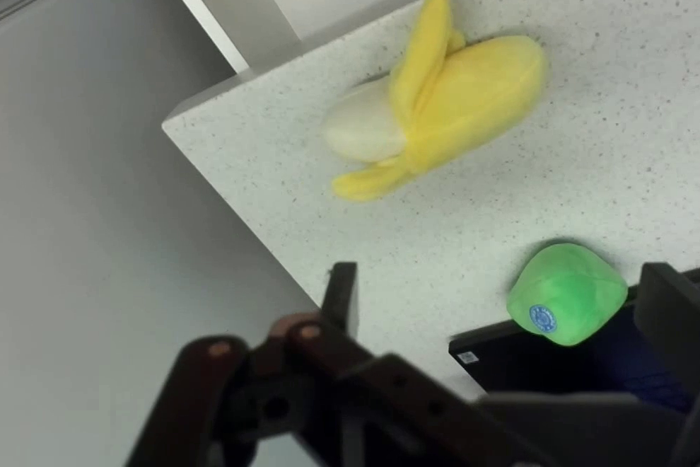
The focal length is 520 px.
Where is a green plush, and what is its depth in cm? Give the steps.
Position in the image: (566, 293)
Opposite edges: (535, 334), (597, 255)
Span in pixels = sqrt((597 - 535)^2 + (334 - 255)^2) = 100 px
Physical span ≈ 6.8 cm
Distance = focal length * physical span / span in pixels = 520 * 6.8 / 100 = 35.4 cm
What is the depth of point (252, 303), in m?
0.525
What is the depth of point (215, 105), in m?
0.338
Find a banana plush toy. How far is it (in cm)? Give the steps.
Position in the image: (478, 102)
Opposite edges: (353, 200), (490, 38)
Span in pixels = sqrt((490 - 353)^2 + (200 - 38)^2) = 212 px
Physical span ≈ 11.2 cm
Distance = focal length * physical span / span in pixels = 520 * 11.2 / 212 = 27.5 cm
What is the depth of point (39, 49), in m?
0.371
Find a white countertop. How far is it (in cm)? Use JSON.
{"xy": [682, 134], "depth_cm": 29.7}
